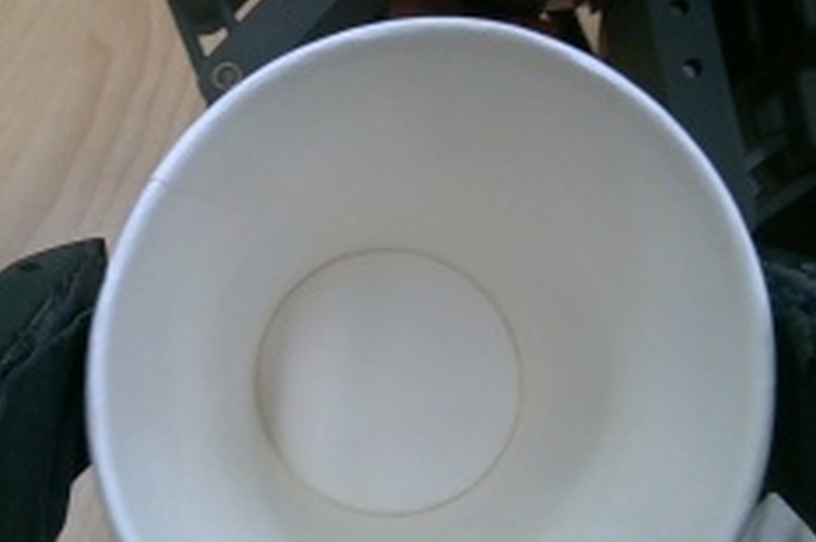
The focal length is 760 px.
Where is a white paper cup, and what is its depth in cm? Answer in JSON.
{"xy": [432, 326], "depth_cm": 10.1}
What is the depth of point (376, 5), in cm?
12.6
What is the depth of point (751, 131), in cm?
11.7
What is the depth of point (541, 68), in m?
0.07
